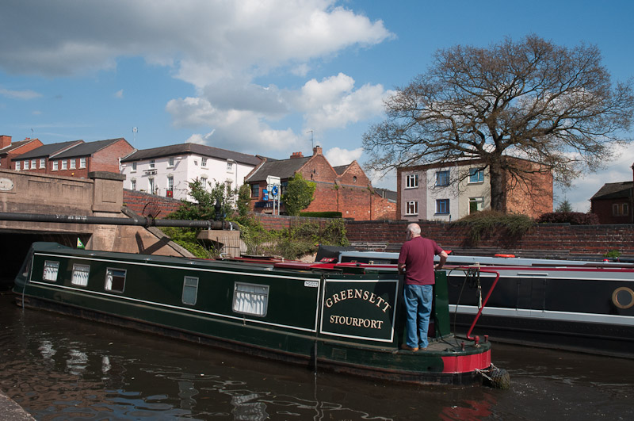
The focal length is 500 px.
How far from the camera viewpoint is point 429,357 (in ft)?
23.7

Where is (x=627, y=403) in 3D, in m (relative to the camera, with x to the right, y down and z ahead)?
(4.38, 2.73, 7.04)

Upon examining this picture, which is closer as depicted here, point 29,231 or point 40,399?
point 40,399

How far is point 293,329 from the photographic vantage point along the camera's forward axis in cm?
858

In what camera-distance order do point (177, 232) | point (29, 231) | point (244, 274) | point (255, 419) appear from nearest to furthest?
point (255, 419) < point (244, 274) < point (29, 231) < point (177, 232)

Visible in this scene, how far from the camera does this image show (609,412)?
261 inches

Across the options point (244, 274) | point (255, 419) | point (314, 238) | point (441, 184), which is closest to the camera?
point (255, 419)

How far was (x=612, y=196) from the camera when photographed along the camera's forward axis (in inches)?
1863

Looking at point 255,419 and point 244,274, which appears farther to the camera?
point 244,274

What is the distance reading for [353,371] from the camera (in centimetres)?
780

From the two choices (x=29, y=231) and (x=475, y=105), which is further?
(x=475, y=105)

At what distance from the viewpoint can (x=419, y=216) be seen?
45.2 m

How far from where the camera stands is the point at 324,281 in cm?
832

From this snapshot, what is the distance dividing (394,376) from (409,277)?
152 cm

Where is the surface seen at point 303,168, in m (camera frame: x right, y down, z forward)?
(-1.32, -4.00, 47.44)

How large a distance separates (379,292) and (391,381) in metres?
1.32

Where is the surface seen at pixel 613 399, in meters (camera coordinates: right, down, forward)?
(4.31, 2.74, 7.23)

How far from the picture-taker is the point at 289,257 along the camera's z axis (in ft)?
75.7

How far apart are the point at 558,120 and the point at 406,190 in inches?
858

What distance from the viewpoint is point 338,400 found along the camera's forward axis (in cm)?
696

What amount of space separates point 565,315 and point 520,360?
1.50 metres

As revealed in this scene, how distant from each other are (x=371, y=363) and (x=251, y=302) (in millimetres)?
2763

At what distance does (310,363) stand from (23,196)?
465 inches
